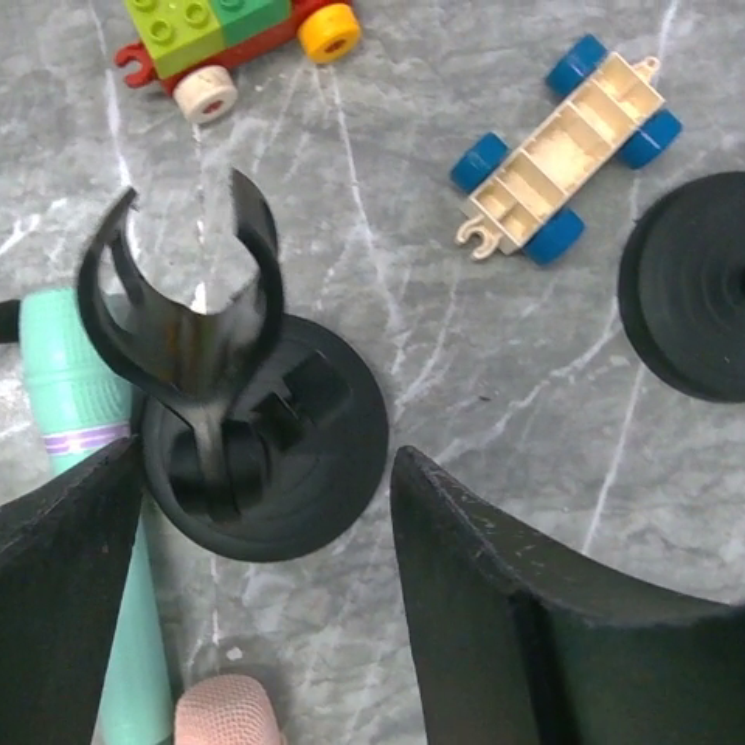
Is the mint-green microphone at (78, 388) less than 40 cm away from the gripper tips or not?
A. No
B. Yes
=> B
Which way to the peach-pink microphone at (224, 706) from the tool tip, left or right?
A. left
B. right
=> A
Is the black round-base stand at (736, 348) less than 10 cm from where the fingers end?
A. Yes
B. No
=> B
